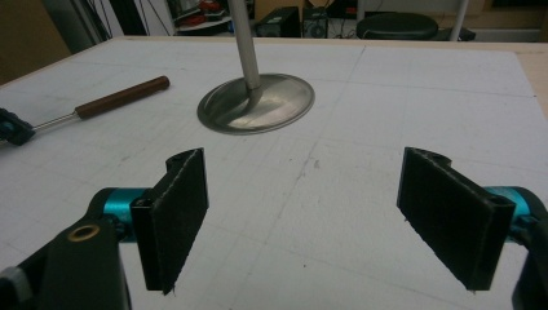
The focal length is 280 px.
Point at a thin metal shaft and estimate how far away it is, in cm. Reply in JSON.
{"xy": [248, 54], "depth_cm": 31.4}
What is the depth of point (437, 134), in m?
0.263
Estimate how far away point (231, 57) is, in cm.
48.4
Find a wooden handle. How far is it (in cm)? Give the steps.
Location: (126, 96)
Endpoints: (78, 114), (169, 81)
Apparent span = √((169 - 78)² + (114 - 81)²) = 97 px
Actual span ≈ 12.5 cm
Depth = focal length × actual span / apparent span = 280 × 12.5 / 97 = 36.1 cm
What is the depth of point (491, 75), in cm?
33.4
